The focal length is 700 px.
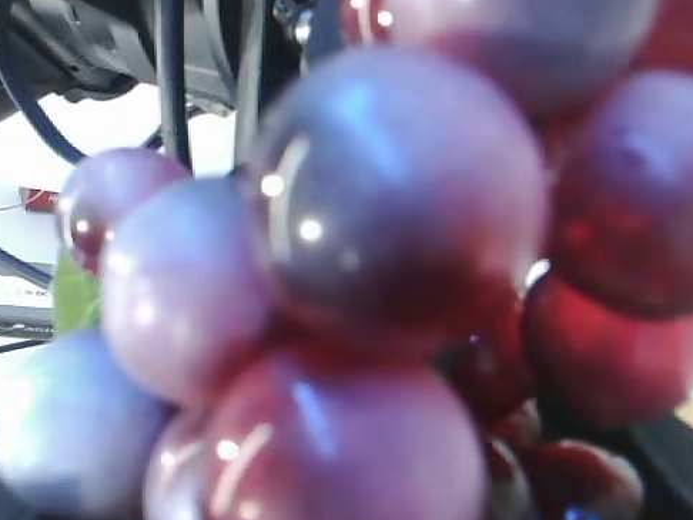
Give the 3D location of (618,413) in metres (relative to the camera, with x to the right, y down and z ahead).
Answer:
(0.030, 0.017, 0.079)

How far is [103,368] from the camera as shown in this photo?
0.074 m

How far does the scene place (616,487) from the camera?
0.268ft

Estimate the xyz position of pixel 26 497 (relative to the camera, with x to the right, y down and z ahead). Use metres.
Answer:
(-0.033, 0.024, 0.074)

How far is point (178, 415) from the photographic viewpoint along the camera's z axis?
0.073m

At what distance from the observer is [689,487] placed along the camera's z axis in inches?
2.99

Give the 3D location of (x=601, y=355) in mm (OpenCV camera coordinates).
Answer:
(27, 10, 76)

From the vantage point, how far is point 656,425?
8.8 centimetres

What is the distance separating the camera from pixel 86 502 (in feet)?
0.236

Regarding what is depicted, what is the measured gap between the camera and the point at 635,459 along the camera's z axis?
3.34 inches

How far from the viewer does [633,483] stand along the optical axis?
82 mm

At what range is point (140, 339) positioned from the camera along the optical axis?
0.066m
